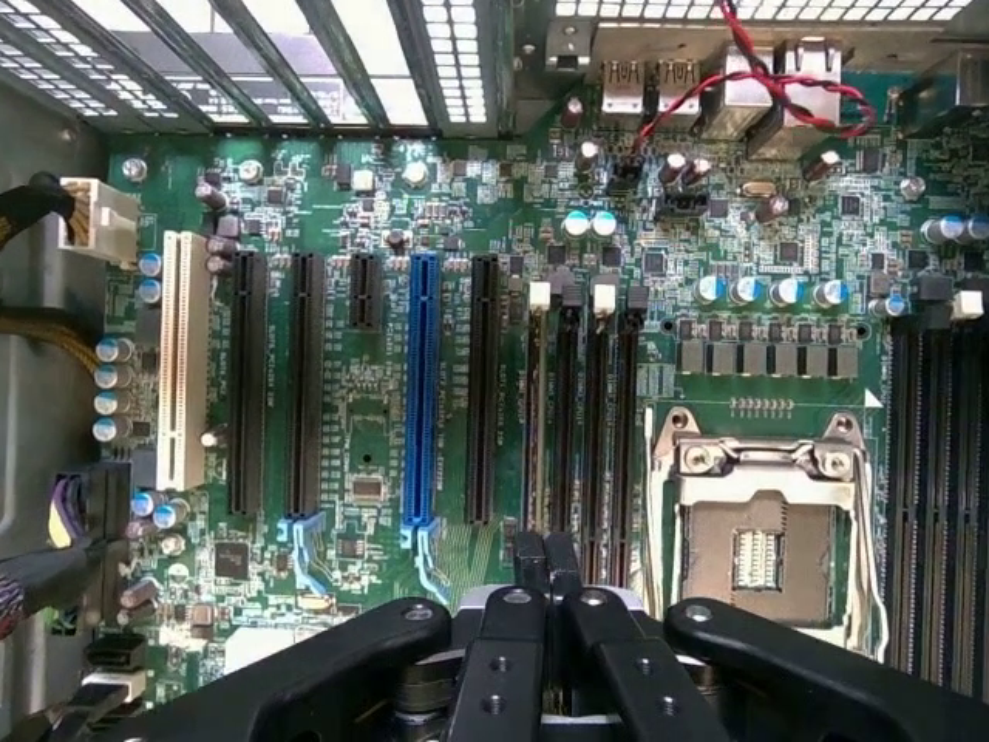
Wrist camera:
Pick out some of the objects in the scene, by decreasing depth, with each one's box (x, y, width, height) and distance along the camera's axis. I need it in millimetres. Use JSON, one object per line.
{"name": "green computer motherboard", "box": [110, 117, 879, 586], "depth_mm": 208}
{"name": "black expansion slot", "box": [522, 311, 27, 221], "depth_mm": 208}
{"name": "black expansion slot", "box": [227, 252, 42, 263], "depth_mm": 207}
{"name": "black expansion slot", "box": [549, 286, 32, 246], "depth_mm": 205}
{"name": "black expansion slot", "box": [349, 254, 34, 77], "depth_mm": 204}
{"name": "black expansion slot", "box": [581, 315, 29, 269], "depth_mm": 204}
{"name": "black expansion slot", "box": [284, 254, 42, 264], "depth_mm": 204}
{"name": "black expansion slot", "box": [465, 255, 36, 269], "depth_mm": 203}
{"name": "blue expansion slot", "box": [400, 252, 40, 297], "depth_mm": 202}
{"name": "white expansion slot", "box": [156, 232, 54, 258], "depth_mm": 198}
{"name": "black expansion slot", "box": [607, 309, 37, 278], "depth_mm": 197}
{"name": "white power connector", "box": [57, 178, 84, 89], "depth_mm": 194}

